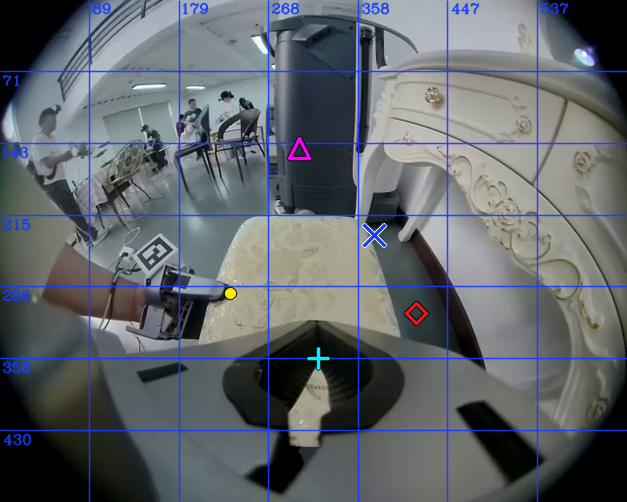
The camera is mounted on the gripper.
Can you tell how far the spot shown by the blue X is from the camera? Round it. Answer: ~86 cm
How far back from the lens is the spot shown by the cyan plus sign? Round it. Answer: ~10 cm
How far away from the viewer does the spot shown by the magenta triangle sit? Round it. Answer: ~57 cm
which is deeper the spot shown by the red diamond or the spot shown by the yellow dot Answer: the spot shown by the red diamond
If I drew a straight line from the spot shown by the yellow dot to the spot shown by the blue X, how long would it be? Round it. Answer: ~84 cm
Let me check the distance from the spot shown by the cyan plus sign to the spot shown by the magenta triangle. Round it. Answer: ~71 cm
